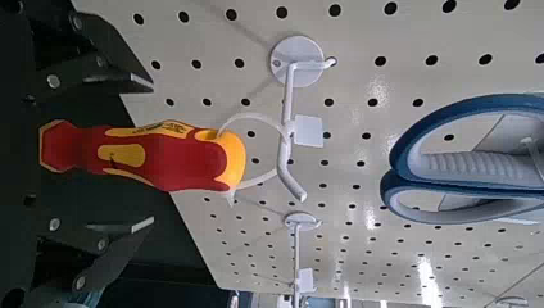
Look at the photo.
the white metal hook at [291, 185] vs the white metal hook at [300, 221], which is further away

the white metal hook at [300, 221]

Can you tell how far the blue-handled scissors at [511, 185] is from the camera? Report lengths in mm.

approx. 99 millimeters

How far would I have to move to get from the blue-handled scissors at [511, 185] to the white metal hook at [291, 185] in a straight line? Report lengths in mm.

approx. 79 millimeters

